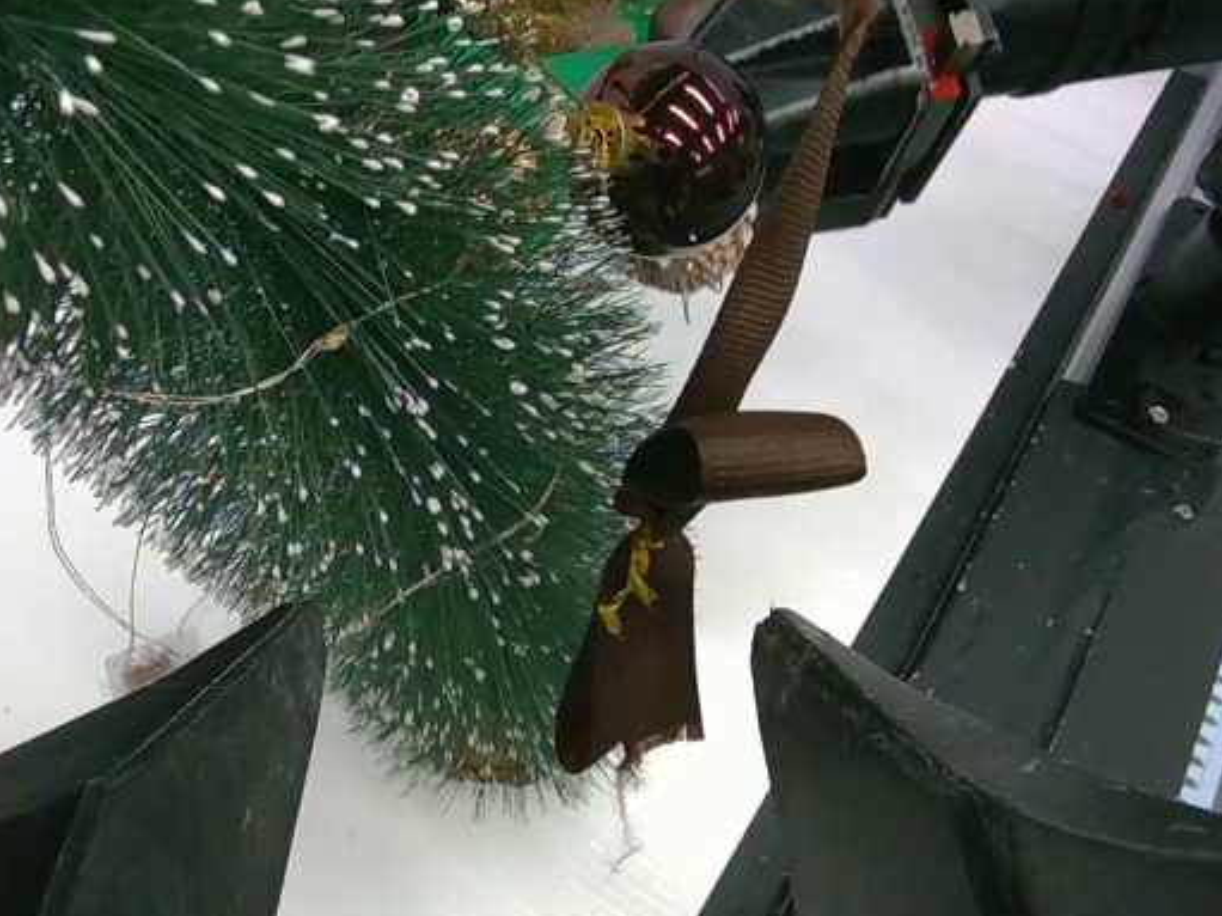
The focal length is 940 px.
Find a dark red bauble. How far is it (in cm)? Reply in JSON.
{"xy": [697, 111], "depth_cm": 16.1}
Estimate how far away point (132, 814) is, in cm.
8.2
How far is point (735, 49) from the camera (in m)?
0.239
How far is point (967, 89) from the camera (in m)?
0.232
